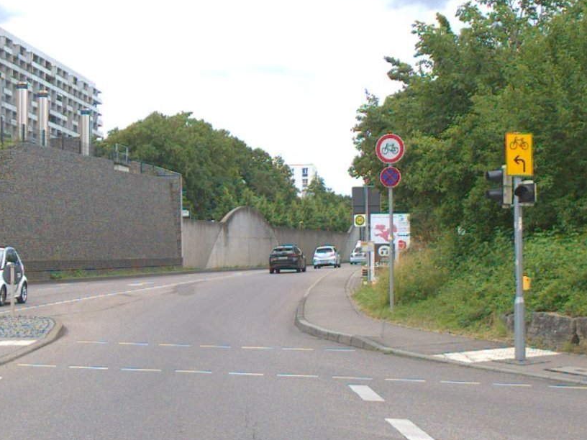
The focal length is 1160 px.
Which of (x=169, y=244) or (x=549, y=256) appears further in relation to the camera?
(x=169, y=244)

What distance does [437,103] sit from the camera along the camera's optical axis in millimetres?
31355

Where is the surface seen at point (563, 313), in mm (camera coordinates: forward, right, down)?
(19558, 4383, 1472)

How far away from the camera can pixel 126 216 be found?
66787 mm

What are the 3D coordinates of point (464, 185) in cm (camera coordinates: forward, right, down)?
(2690, 383, -73)

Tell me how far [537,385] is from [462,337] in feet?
17.0

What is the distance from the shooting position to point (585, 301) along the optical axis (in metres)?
19.3

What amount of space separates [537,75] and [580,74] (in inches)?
33.3

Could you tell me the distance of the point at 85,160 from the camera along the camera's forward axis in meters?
61.7

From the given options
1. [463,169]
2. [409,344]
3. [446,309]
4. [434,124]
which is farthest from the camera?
[434,124]

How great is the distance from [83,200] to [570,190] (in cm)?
4066

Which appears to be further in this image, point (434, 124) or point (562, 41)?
point (434, 124)

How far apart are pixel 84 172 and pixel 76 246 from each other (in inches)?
185

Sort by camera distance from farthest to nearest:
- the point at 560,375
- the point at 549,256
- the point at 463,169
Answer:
the point at 463,169 > the point at 549,256 > the point at 560,375

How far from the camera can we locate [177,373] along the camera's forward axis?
14576 millimetres

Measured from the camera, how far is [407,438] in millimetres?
10091

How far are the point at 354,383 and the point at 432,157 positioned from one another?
528 inches

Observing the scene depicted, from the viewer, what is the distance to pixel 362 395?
13.0 meters

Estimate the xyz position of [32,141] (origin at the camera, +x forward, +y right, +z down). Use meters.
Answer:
(54.93, -12.53, -3.61)

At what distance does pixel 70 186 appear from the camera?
5890cm

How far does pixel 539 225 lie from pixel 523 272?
3890mm

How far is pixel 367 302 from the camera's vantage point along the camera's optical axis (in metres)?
28.3

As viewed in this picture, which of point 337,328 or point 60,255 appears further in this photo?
point 60,255
